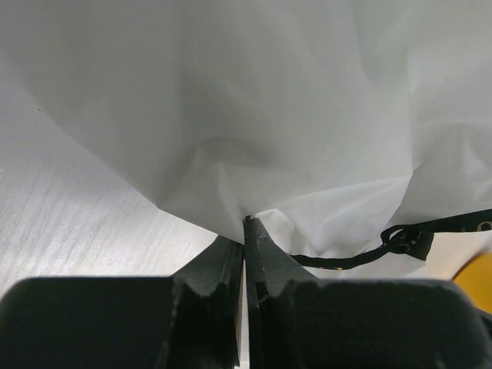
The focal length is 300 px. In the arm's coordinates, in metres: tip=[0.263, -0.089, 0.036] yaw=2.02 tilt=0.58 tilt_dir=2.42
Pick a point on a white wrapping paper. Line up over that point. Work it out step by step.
White wrapping paper: at (292, 115)
Going straight down, the gripper lands at: (217, 198)
Error right in the picture ≈ 0.043 m
Error up in the picture ≈ 0.041 m
Picture right, in the arm's axes = (cos(yaw), sin(yaw)) = (cos(2.02), sin(2.02)) = (-0.434, 0.901)
Picture up, in the arm's axes = (-sin(yaw), cos(yaw)) = (-0.901, -0.434)
Move = error right × picture right + error up × picture up = 0.043 × (-0.434, 0.901) + 0.041 × (-0.901, -0.434) = (-0.056, 0.021) m
Target = tip + move = (0.263, -0.089) + (-0.056, 0.021) = (0.207, -0.068) m
Distance to move = √((-0.056)² + 0.021²) = 0.060 m
Lined up before moving (within 0.02 m)? 0.060 ≥ 0.02, so no
